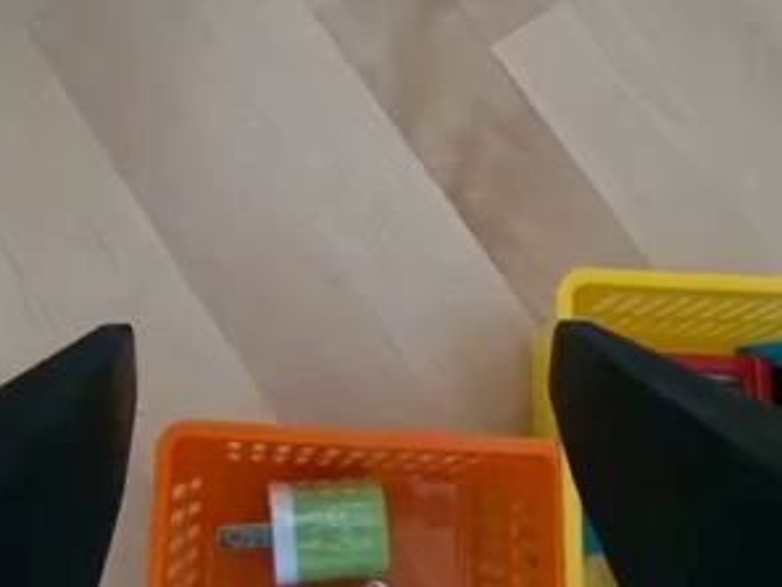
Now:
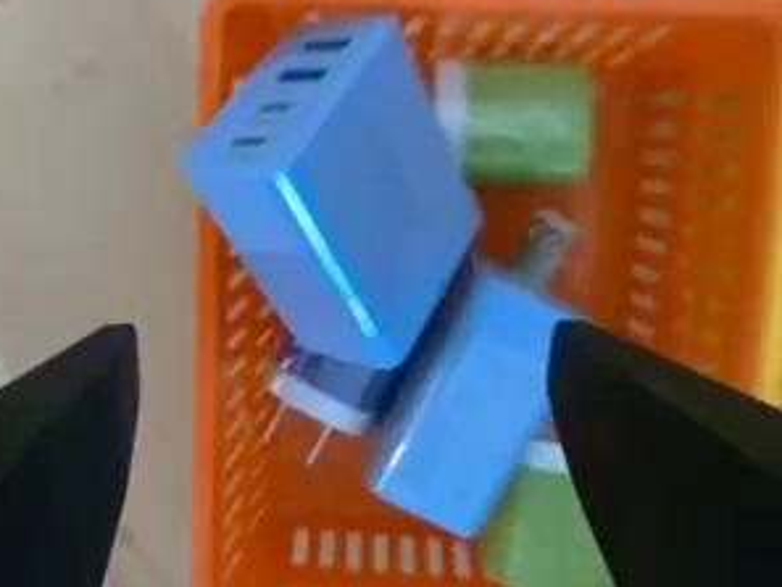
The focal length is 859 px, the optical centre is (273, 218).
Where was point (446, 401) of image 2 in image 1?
out of view
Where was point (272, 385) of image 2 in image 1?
out of view
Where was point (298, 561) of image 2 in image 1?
out of view
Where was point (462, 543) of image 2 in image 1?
out of view
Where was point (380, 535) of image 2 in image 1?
out of view
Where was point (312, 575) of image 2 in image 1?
out of view
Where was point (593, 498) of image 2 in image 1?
on the gripper
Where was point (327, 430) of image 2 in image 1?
out of view
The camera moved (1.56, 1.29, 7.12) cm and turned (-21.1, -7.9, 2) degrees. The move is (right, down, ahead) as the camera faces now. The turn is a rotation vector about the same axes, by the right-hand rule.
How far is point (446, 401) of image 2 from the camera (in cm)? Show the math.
In image 1: out of view, so can't triangulate
Estimated depth ≈ 18.2 cm
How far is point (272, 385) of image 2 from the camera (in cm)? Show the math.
In image 1: out of view, so can't triangulate
Estimated depth ≈ 20.7 cm
